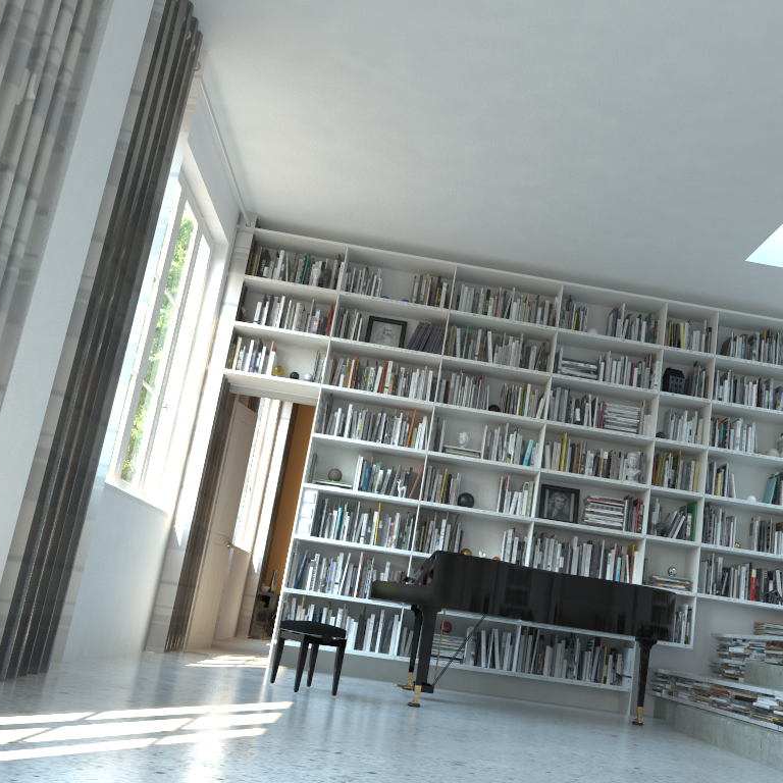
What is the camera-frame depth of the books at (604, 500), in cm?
687.6
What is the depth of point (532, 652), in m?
6.557
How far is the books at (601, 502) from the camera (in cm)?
688.0
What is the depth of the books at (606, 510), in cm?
686.6
